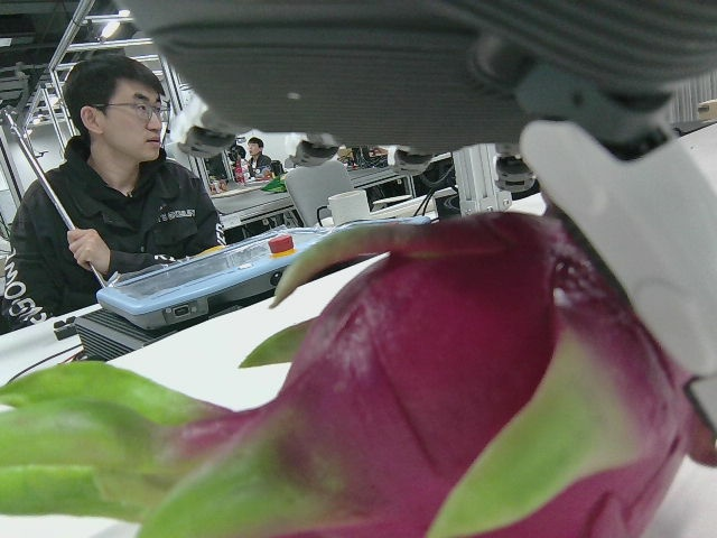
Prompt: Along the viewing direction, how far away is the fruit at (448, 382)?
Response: approximately 10.5 centimetres

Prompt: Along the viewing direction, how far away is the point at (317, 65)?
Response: approximately 7.8 centimetres

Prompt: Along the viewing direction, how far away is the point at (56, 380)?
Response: approximately 15.0 centimetres

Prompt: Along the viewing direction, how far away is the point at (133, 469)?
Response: approximately 12.8 centimetres

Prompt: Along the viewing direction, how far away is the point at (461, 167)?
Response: approximately 63.4 centimetres

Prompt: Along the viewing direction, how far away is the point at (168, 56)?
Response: approximately 8.1 centimetres

